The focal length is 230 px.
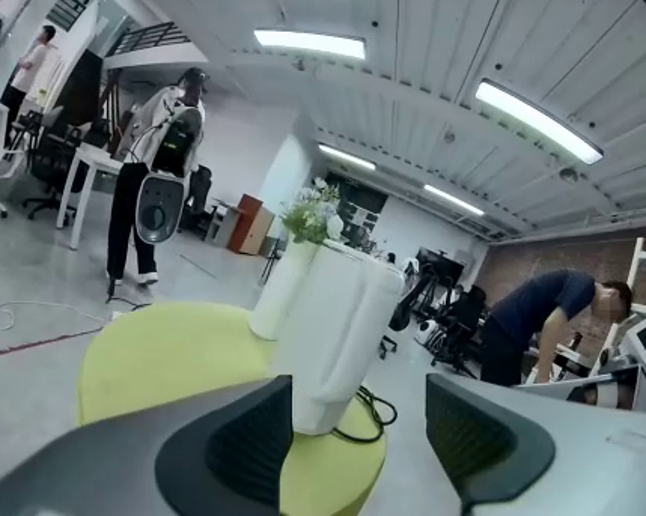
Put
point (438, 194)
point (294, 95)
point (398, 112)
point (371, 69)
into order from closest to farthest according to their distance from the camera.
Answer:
point (371, 69) → point (398, 112) → point (294, 95) → point (438, 194)

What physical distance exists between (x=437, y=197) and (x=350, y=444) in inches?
176.27

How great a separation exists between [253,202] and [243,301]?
7.104 feet

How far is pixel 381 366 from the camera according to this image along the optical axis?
195.7cm

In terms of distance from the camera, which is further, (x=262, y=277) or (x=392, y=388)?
(x=262, y=277)

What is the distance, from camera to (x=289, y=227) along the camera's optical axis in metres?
0.432

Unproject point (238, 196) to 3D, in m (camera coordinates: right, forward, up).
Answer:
(-1.496, 3.934, 1.086)

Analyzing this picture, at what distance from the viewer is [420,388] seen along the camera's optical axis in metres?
1.732

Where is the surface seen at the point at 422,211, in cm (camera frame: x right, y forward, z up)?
(199.3, 428.9, 97.7)

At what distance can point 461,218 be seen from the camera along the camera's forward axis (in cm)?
392.4

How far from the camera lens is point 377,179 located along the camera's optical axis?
4.308 metres

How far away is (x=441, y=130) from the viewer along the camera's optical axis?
2578 millimetres

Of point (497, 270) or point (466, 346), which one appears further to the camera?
point (497, 270)

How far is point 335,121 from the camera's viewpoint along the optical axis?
3774 mm

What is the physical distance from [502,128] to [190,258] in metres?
3.899

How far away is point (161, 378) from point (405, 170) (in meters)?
4.521

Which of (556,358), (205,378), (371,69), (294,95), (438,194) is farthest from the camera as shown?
(438,194)

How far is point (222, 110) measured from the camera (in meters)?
4.050

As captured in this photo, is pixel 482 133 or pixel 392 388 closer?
pixel 392 388

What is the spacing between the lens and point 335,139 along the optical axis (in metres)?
4.338

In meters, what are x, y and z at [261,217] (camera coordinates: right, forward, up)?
(-1.091, 3.994, 0.716)

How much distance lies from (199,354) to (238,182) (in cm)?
410.6

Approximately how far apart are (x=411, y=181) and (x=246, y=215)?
122.76 inches
